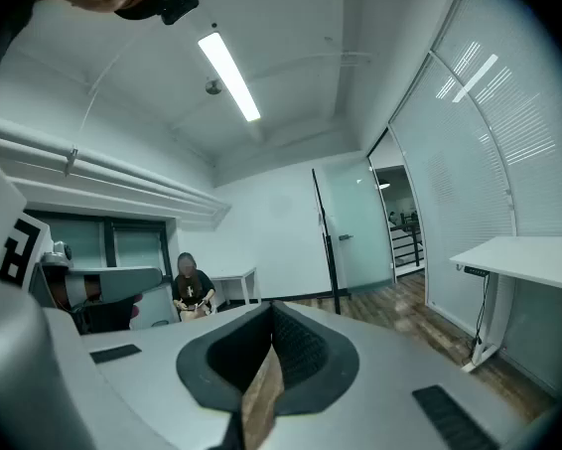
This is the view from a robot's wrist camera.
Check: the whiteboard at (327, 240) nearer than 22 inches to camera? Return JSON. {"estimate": false}
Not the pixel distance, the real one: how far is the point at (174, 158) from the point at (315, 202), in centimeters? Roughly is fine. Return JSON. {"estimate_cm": 256}
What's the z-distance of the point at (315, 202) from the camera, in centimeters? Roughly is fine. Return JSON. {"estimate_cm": 263}
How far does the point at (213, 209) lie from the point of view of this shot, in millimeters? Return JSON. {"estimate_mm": 2925}
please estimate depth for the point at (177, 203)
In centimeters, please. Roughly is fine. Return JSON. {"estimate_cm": 209}
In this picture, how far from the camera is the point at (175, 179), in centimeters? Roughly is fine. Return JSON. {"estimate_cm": 206}
